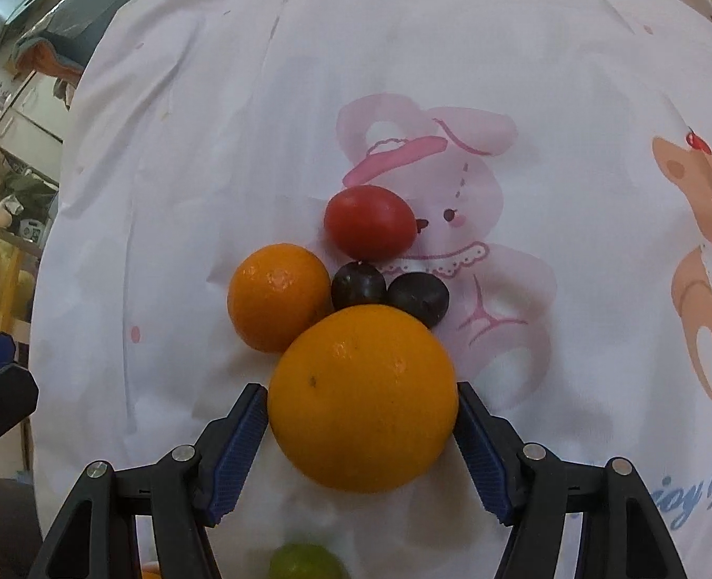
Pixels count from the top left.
Input: hey which is further back, the bed sheet at pixel [212, 113] or the smaller orange at pixel [279, 297]
Output: The bed sheet.
Input: What is the distance between the smaller orange at pixel [279, 297] and the point at [481, 40], measured point to point?
Output: 0.190 meters.
Input: What's the z-distance of the point at [191, 452] from the camera?
Output: 0.072 meters.
Input: If you measured straight from the point at [267, 191] to the point at [139, 254] with a ruler, what would you get?
Output: 0.092 meters.
